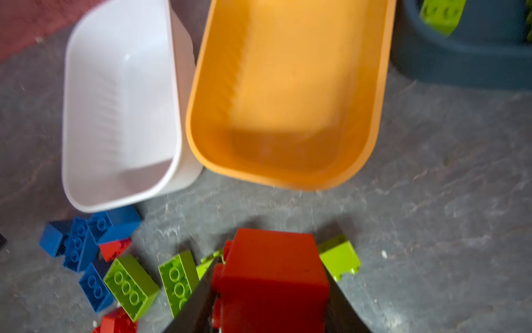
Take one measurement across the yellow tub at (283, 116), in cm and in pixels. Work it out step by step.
True span: about 16.2 cm
Edge pixels: (195, 74), (382, 99)
Apparent span = sqrt((382 - 195)^2 + (99 - 74)^2) = 189 px
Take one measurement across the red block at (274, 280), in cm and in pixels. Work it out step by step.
True span: about 4.3 cm
Edge pixels: (212, 280), (327, 280)
Apparent span = 327 - 212 = 115 px
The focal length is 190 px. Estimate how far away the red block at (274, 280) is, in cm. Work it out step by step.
Distance from the camera = focal length * true span / apparent span = 190 * 4.3 / 115 = 7.1 cm
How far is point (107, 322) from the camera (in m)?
0.211
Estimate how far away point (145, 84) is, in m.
0.286
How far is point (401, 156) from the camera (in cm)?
18.4
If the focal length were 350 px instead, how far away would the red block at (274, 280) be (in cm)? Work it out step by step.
Distance from the camera = focal length * true span / apparent span = 350 * 4.3 / 115 = 13.1 cm
